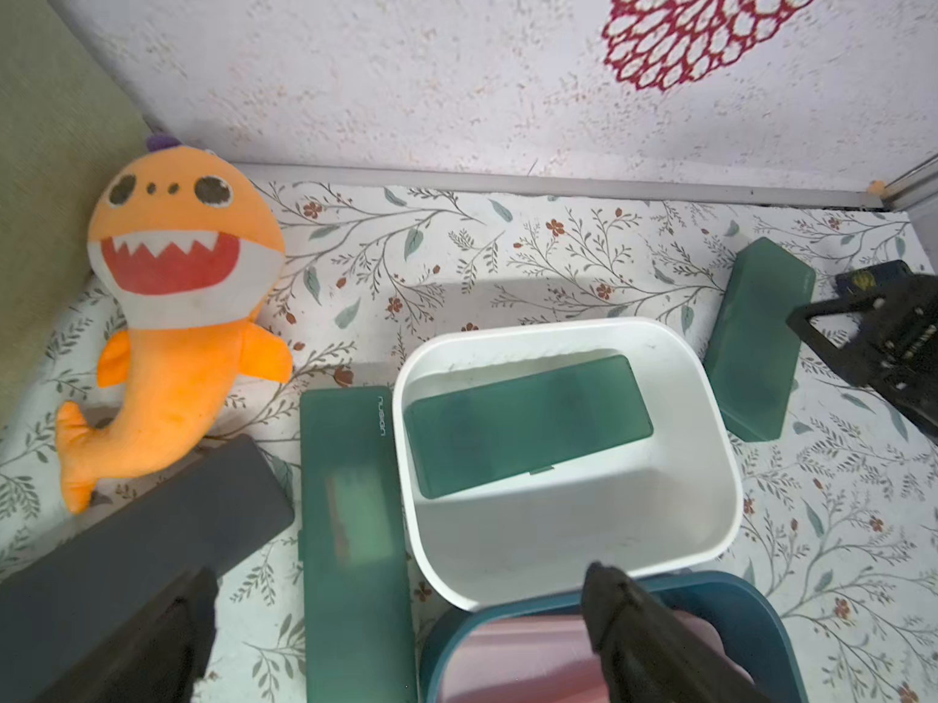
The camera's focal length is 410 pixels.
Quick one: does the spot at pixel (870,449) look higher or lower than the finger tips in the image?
The spot at pixel (870,449) is higher in the image.
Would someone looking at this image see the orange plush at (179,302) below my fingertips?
No.
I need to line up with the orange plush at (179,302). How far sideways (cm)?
Roughly 13.4 cm to the left for the orange plush at (179,302).
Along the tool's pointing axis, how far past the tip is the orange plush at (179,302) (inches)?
Approx. 6.4 in.
